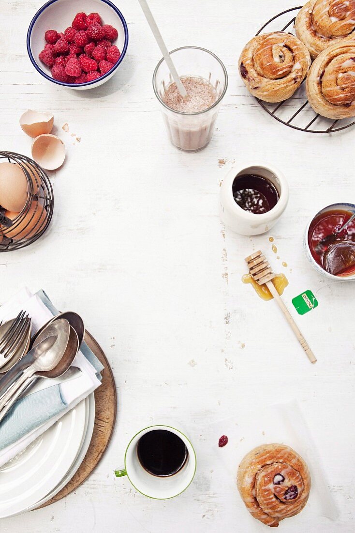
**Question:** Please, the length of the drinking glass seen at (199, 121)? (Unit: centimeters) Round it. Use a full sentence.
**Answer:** Measured along its longest side, the drinking glass seen at (199, 121) is about 14 centimeters.

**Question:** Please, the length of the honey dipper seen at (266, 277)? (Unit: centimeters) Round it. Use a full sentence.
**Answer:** Measured along its longest side, the honey dipper seen at (266, 277) is about 17 centimeters.

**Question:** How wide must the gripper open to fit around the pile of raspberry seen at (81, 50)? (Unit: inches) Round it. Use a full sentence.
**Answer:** A gripper closing on the pile of raspberry seen at (81, 50) needs an opening of about 4 inches.

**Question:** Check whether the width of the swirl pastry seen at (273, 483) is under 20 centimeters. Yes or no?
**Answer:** Yes.

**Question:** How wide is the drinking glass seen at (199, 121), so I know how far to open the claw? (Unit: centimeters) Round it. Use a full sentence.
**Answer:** Width-wise, the drinking glass seen at (199, 121) comes in at 9 centimeters.

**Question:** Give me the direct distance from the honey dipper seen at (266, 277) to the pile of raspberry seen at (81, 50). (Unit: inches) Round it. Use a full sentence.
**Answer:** A straight line from the honey dipper seen at (266, 277) to the pile of raspberry seen at (81, 50) would be 16 inches long.

